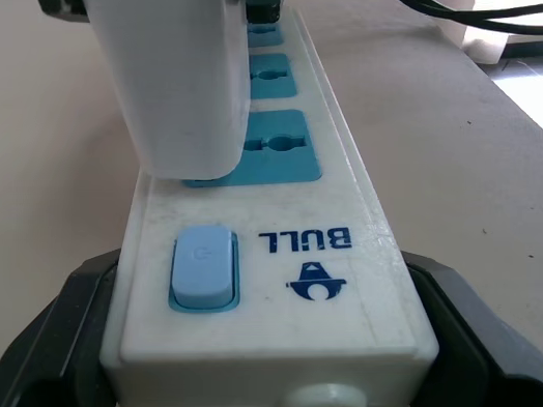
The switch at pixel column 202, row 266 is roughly 1.1 centimetres across.
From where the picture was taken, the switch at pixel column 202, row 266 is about 7.2 centimetres away.
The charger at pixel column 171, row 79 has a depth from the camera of 6.5 centimetres.
